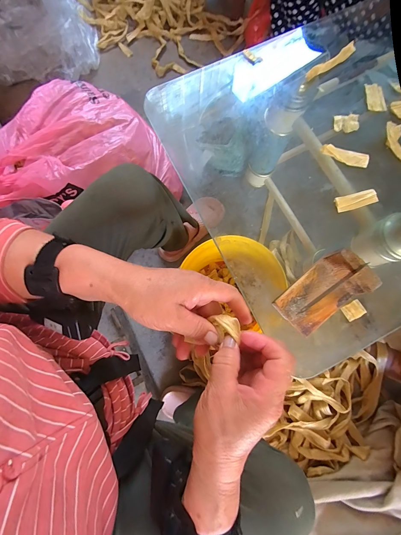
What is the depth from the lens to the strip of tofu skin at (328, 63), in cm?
40.8
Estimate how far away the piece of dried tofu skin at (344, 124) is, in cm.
39.6
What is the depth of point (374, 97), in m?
0.401
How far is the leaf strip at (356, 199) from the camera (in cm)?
36.9
